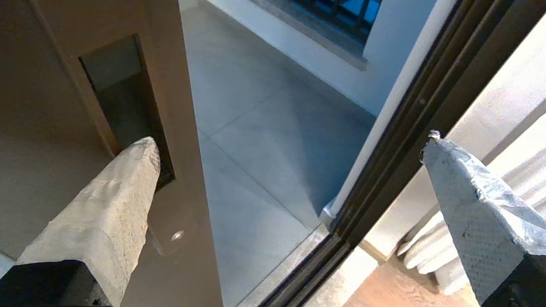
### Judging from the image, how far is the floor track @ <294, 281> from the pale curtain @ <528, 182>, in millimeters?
Approx. 705 millimeters.

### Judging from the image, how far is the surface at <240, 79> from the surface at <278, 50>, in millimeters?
Approx. 255 millimeters.

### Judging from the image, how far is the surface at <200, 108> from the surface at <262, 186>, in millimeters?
Approx. 487 millimeters.

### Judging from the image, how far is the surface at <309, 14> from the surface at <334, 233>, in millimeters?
Approx. 962 millimeters.

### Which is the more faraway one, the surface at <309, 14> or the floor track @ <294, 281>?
The surface at <309, 14>.

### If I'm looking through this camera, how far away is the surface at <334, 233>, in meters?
Approx. 1.194 meters.

